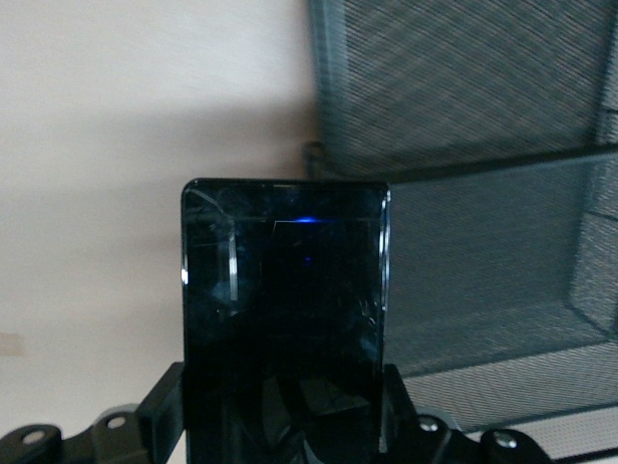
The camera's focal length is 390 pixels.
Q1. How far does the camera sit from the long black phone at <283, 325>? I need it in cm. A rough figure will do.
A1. 13

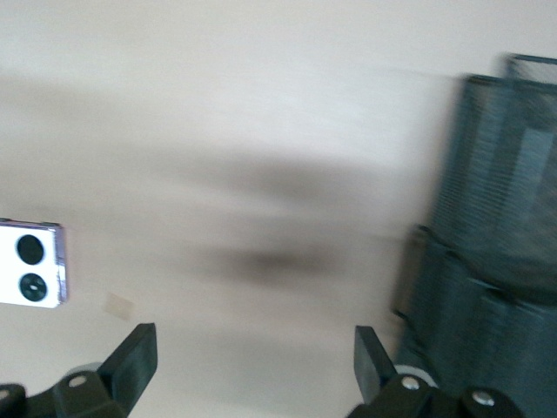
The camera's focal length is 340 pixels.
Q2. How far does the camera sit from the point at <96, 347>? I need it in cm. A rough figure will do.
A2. 37

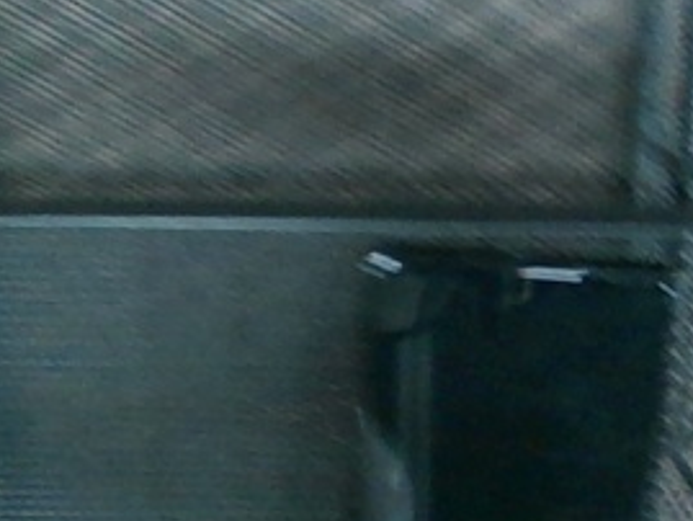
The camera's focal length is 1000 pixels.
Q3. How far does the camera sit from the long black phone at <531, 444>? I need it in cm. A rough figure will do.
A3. 23

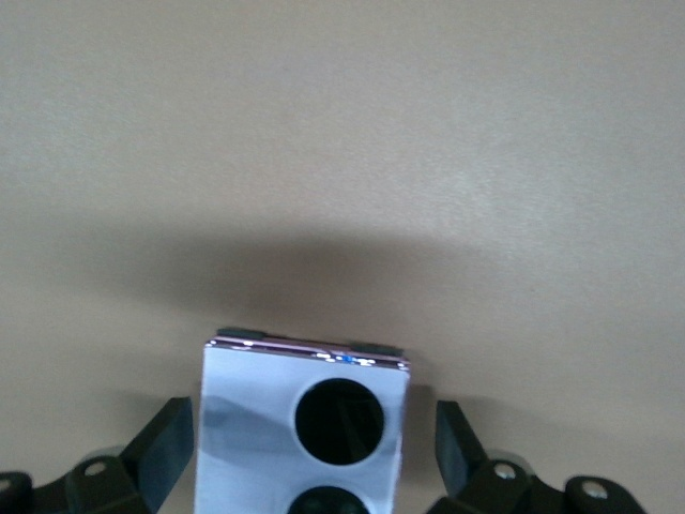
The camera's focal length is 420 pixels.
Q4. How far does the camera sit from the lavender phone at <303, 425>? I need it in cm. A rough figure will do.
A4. 15

